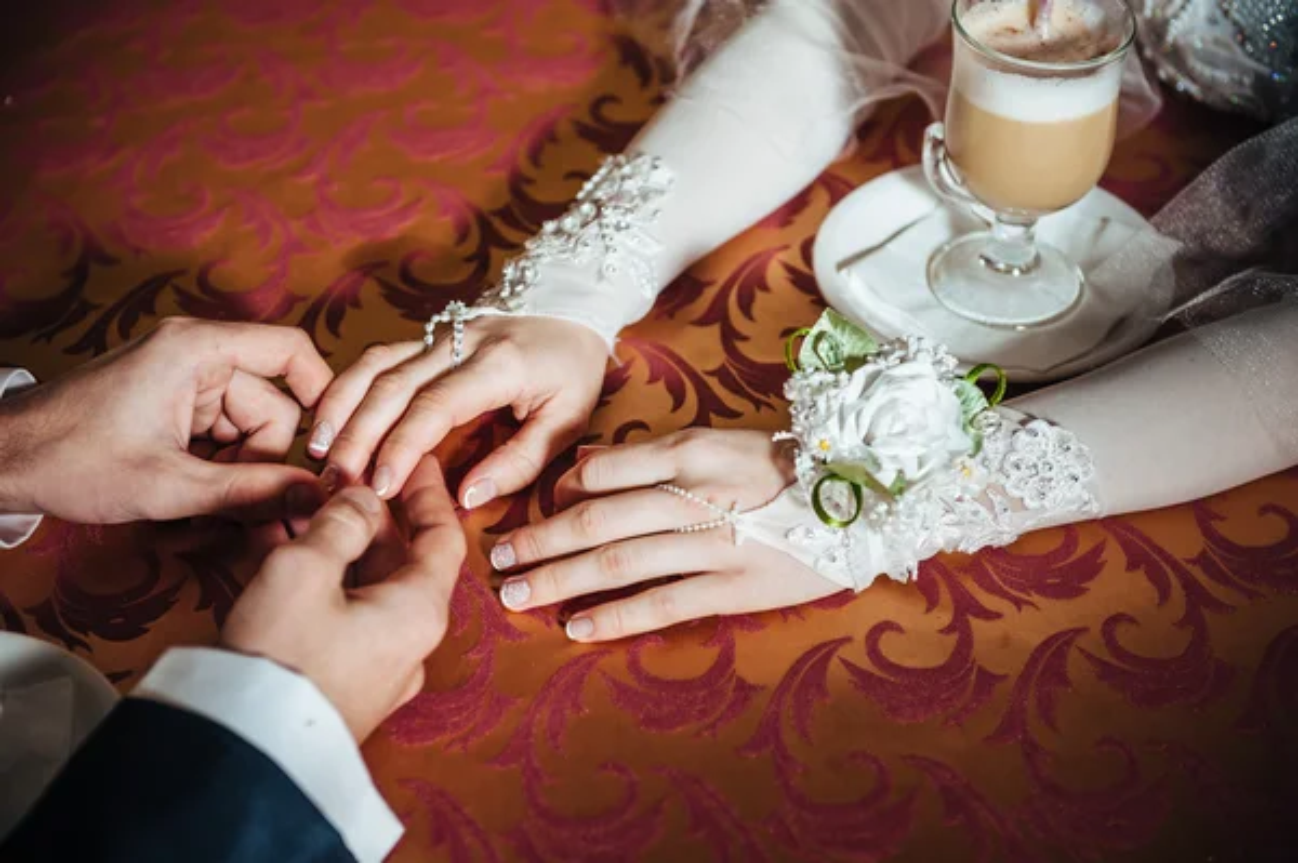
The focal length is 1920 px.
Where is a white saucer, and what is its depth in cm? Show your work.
Position in the image: (922, 223)
Edges: (814, 254), (1164, 301)
Apparent span = sqrt((1164 - 814)**2 + (301 - 254)**2) = 353 px
True span ~ 18.5 cm
Depth = focal length * true span / apparent span = 1920 * 18.5 / 353 = 100.6 cm
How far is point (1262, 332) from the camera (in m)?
0.911
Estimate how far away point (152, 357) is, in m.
0.882
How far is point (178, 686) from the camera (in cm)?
75.0
